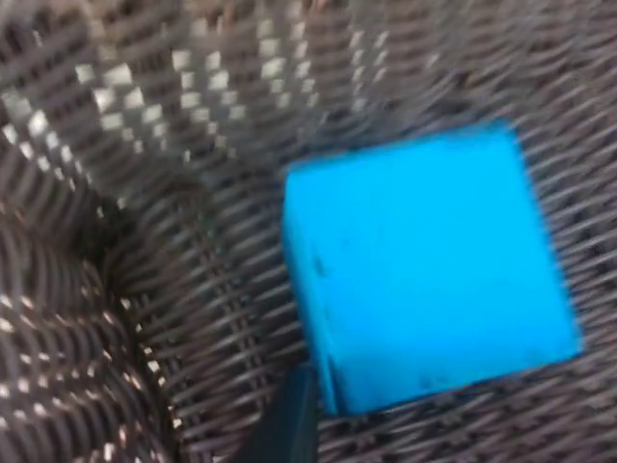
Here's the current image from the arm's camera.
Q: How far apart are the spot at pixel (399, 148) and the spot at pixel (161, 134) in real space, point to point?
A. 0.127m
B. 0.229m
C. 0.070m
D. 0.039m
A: C
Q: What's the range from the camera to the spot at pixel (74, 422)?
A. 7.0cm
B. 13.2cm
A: B
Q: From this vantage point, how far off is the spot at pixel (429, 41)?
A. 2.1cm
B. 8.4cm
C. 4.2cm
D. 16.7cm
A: D
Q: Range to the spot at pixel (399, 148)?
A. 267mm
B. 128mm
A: B
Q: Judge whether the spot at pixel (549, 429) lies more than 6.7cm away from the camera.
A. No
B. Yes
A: B
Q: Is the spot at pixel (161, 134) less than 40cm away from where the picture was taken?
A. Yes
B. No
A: A
